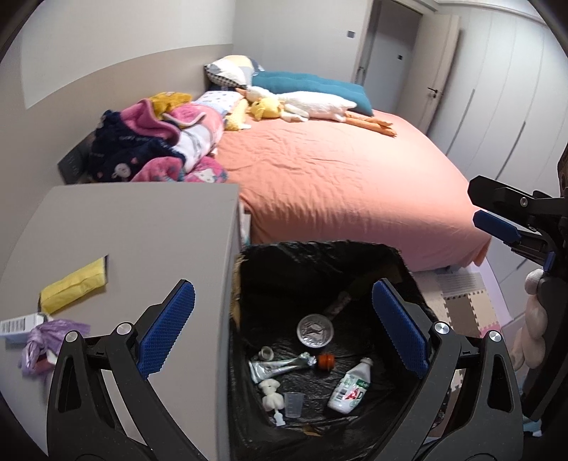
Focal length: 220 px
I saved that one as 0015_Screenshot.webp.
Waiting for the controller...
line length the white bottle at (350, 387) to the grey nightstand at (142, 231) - 19 inches
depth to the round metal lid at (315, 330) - 18 inches
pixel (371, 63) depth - 112 inches
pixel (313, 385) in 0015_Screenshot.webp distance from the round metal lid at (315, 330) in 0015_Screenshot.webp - 5 inches
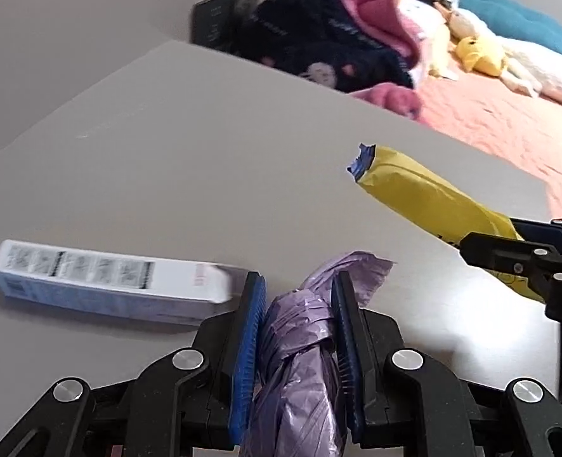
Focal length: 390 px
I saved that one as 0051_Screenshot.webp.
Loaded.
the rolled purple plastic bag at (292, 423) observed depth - 3 inches
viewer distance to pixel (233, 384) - 3 inches
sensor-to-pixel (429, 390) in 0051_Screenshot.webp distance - 3 inches
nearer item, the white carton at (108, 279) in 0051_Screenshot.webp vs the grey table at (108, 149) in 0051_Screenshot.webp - the white carton
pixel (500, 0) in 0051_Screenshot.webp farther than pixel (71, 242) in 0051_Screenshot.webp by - 50 inches
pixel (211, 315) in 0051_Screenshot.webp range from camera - 8 inches
